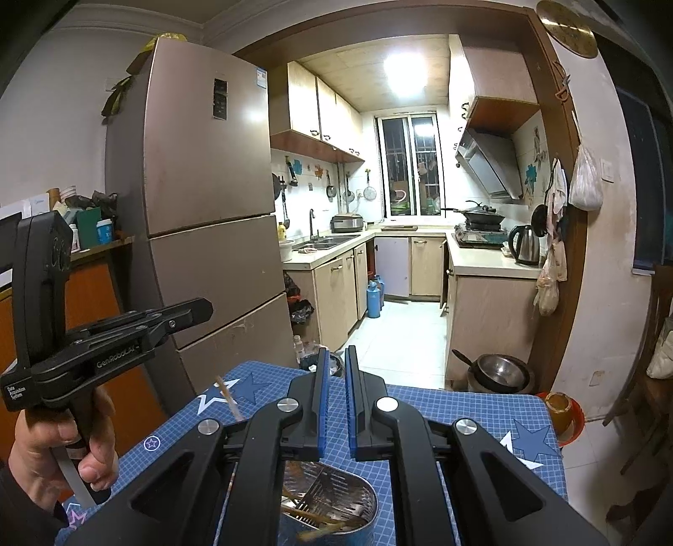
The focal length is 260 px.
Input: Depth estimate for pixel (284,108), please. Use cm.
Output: roughly 141.4 centimetres
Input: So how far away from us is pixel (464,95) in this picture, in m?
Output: roughly 1.133 metres
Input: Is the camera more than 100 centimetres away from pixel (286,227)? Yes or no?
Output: yes
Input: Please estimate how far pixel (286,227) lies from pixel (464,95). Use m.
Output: roughly 1.729 metres
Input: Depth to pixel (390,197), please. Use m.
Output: roughly 3.095 metres
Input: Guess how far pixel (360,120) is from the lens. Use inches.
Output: roughly 106.2 inches
